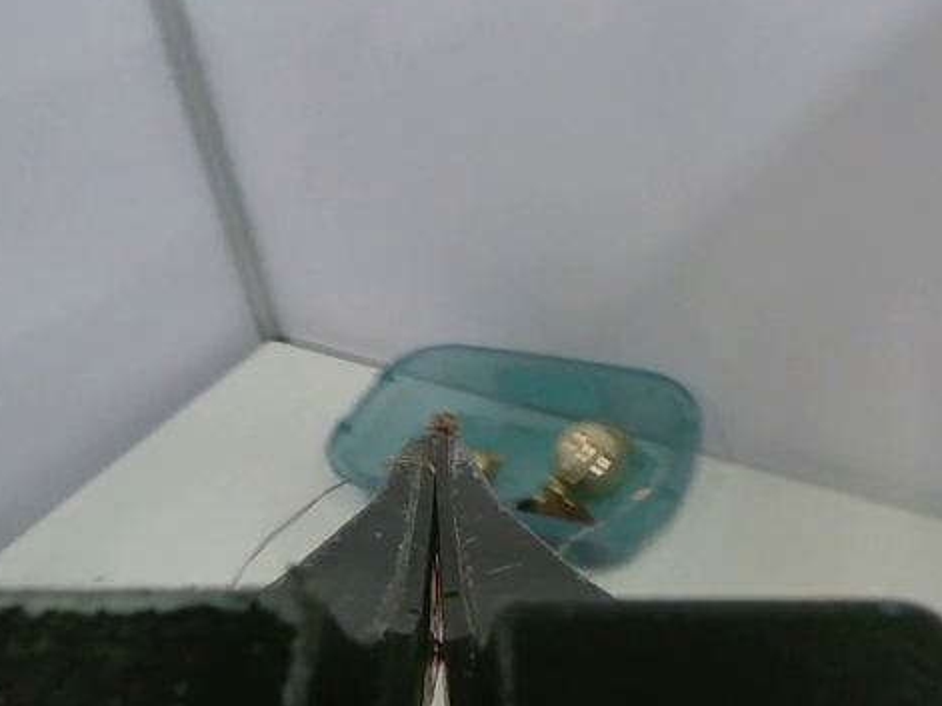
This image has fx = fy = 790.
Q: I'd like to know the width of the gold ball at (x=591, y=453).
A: Roughly 7.6 centimetres
